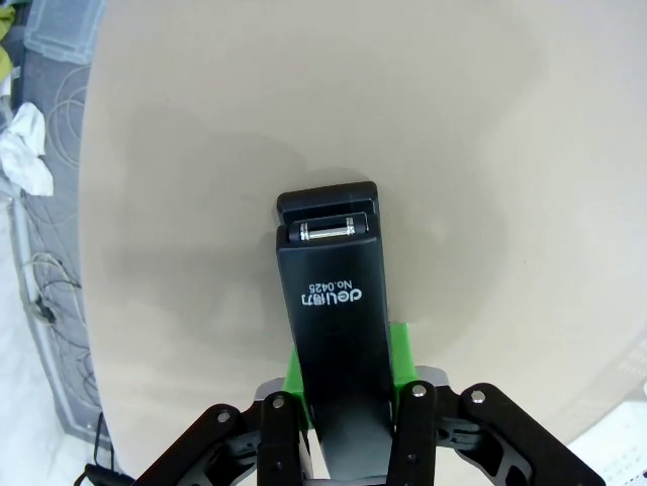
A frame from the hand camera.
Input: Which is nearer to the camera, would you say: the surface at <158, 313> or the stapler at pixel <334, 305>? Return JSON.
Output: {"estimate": "stapler at pixel <334, 305>"}
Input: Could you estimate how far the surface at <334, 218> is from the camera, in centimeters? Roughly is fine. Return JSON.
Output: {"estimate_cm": 10}
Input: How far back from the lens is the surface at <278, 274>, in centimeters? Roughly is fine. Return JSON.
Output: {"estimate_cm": 14}
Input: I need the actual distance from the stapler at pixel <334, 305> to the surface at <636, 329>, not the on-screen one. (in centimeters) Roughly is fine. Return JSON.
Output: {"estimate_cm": 22}
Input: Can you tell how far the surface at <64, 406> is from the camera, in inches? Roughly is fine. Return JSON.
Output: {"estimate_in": 73}
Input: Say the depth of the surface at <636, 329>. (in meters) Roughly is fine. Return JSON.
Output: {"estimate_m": 0.17}
